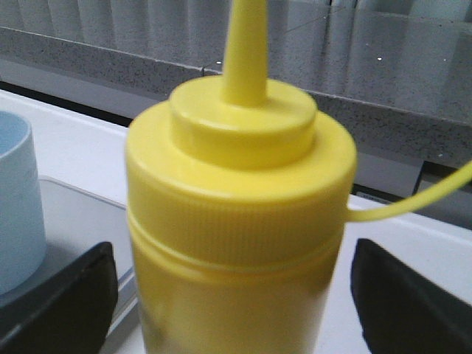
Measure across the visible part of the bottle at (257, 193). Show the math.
Real span: about 8.8 cm
Edge pixels: (143, 331), (325, 113)
Span in the image = sqrt((325 - 143)^2 + (331 - 113)^2) = 284 px
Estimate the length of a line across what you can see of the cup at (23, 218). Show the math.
Real span: about 8.9 cm
Edge pixels: (23, 118), (23, 281)
Span in the image = 281 - 118 = 163 px
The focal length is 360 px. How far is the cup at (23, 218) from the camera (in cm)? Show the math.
Distance from the camera = focal length * real span / span in the image = 360 * 8.9 / 163 = 19.7 cm
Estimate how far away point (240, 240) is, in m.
0.077
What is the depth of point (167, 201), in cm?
7.7
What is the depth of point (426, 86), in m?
0.369
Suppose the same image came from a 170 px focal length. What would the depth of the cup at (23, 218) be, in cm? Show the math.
Distance from the camera = focal length * real span / span in the image = 170 * 8.9 / 163 = 9.3 cm
